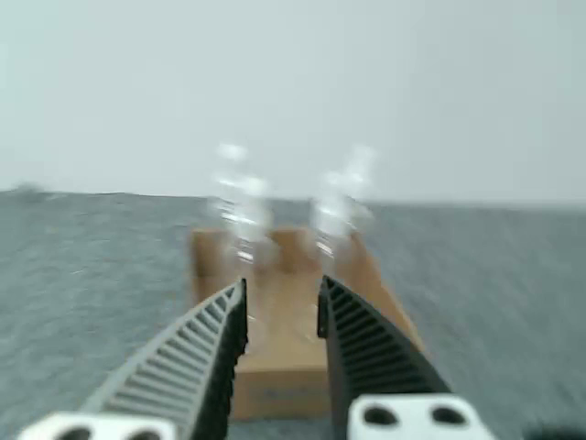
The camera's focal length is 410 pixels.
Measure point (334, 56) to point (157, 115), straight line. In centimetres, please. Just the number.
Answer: 21.1
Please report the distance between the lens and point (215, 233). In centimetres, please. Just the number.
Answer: 37.7
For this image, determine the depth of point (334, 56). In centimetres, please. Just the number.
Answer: 46.5
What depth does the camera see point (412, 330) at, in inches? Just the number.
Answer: 12.1
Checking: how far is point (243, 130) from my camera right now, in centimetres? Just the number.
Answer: 49.5
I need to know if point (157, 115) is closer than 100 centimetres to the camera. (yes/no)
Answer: Yes
